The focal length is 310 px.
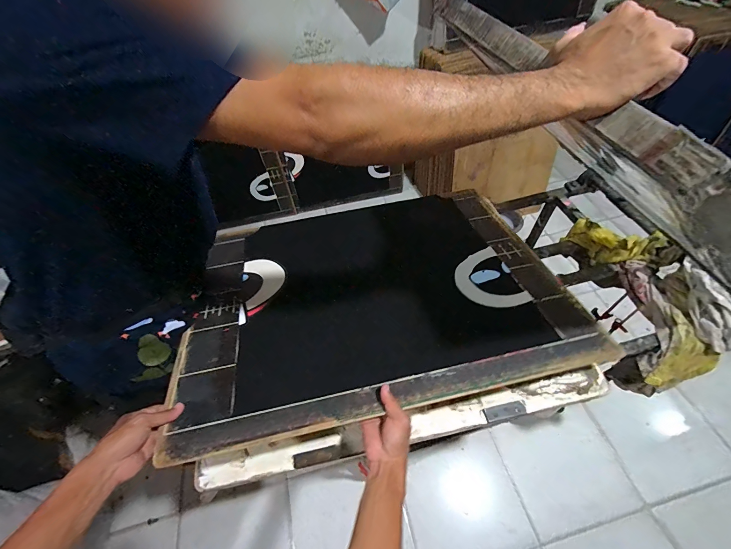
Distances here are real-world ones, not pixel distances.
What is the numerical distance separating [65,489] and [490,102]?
2.127ft

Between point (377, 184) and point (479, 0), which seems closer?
point (479, 0)

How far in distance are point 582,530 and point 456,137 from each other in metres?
1.414

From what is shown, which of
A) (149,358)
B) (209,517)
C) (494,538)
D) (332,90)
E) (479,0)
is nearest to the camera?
(332,90)

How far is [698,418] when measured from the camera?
1.228m

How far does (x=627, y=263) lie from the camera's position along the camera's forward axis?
78.8cm

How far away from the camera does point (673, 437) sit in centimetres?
124.2

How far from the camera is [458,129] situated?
304mm

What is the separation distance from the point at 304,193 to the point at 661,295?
179.3cm

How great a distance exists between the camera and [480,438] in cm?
121.1

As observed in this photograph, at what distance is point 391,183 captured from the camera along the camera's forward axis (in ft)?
6.852

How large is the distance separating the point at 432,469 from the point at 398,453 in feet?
2.974

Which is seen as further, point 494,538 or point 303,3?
point 303,3

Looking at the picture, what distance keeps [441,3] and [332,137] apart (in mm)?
508

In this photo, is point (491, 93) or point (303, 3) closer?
point (491, 93)

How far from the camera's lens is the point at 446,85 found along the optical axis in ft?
0.957

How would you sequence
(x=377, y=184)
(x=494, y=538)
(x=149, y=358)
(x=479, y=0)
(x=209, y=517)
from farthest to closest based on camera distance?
(x=377, y=184)
(x=479, y=0)
(x=209, y=517)
(x=494, y=538)
(x=149, y=358)

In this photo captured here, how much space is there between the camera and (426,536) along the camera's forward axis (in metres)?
1.106

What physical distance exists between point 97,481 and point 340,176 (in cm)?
186.5

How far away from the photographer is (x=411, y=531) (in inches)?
44.15

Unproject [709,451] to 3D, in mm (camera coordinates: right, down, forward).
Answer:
(1275, 657, 1167)

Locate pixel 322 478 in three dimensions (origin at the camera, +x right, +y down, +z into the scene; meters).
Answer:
(-0.161, 0.768, 1.184)

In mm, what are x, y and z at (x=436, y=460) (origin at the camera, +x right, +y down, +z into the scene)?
(272, 714, 1207)
